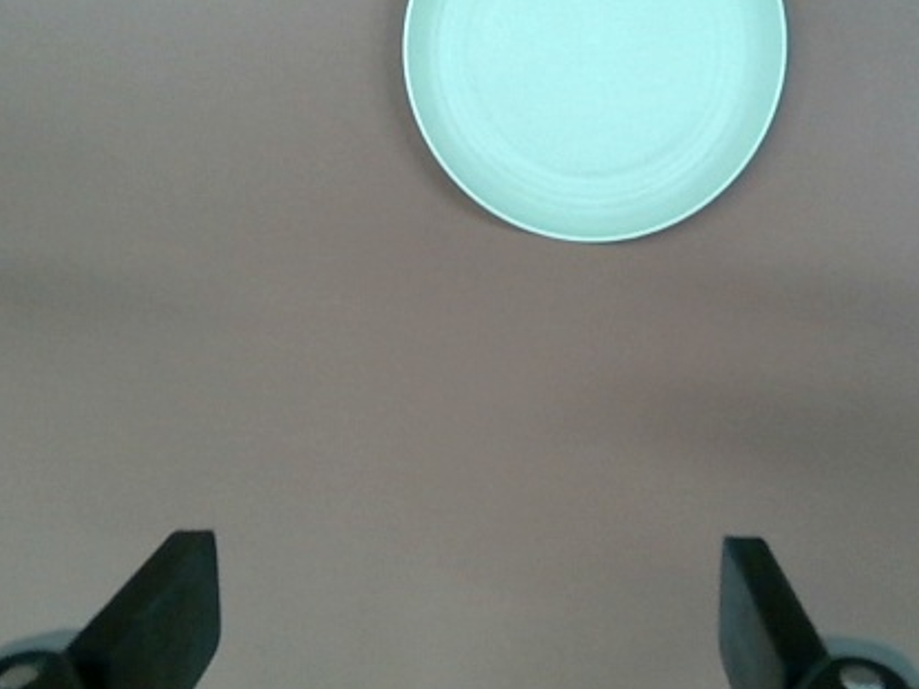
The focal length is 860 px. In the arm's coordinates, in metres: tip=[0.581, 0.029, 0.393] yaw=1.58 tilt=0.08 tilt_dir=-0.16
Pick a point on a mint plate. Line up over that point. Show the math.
Mint plate: at (595, 45)
Where the gripper would land: (517, 223)
Offset right in the picture: about 0.049 m
Offset up in the picture: about 0.108 m
Picture right, in the arm's axes = (cos(yaw), sin(yaw)) = (cos(1.58), sin(1.58)) = (-0.009, 1.000)
Picture up, in the arm's axes = (-sin(yaw), cos(yaw)) = (-1.000, -0.009)
Move = offset right * picture right + offset up * picture up = 0.049 * (-0.009, 1.000) + 0.108 * (-1.000, -0.009) = (-0.108, 0.048) m
Goal = tip + move = (0.581, 0.029) + (-0.108, 0.048) = (0.473, 0.077) m
Length of the move = sqrt((-0.108)^2 + 0.048^2) = 0.118 m
Lined up already (within 0.02 m)? 0.118 >= 0.02, so no
